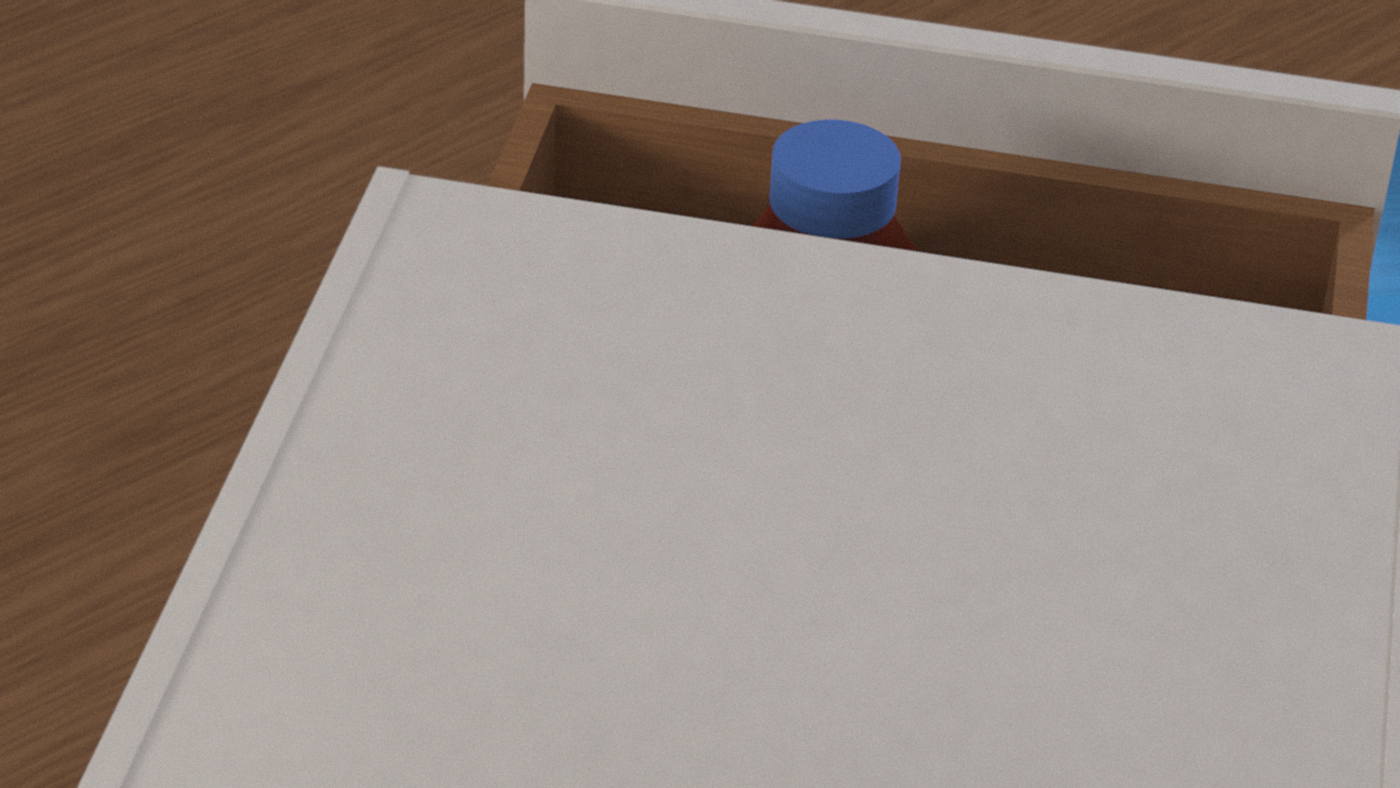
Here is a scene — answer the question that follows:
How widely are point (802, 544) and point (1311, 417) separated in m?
0.116

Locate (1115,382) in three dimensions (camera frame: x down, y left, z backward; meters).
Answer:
(-0.002, -0.087, -0.710)

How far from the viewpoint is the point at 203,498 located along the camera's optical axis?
2472 millimetres

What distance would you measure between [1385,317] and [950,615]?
0.637 m

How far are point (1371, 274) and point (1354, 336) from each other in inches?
21.83

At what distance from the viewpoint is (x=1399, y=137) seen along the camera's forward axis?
1.276 m

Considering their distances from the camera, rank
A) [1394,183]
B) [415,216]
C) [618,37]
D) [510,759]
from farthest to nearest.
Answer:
1. [1394,183]
2. [618,37]
3. [415,216]
4. [510,759]

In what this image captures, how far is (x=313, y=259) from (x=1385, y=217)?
1.537 m

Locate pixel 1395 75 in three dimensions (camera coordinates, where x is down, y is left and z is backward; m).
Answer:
(-0.281, -0.613, -2.982)

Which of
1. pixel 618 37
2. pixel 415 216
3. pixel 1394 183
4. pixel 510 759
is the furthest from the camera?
pixel 1394 183

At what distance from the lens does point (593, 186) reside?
0.860 metres

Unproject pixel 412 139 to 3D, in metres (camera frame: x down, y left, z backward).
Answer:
(-0.214, 0.241, -2.840)

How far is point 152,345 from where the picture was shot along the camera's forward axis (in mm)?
2609

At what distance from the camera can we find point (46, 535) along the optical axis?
2433 millimetres

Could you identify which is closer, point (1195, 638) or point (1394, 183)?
point (1195, 638)

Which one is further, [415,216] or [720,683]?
[415,216]

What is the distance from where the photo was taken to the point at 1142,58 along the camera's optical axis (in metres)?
0.824

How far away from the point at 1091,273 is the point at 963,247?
1.28 inches

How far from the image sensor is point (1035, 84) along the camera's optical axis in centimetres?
82.4

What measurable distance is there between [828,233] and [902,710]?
0.603ft

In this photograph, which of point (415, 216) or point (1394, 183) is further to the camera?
point (1394, 183)

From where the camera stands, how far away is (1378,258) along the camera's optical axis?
1271 mm

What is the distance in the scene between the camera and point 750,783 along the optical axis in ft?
2.013
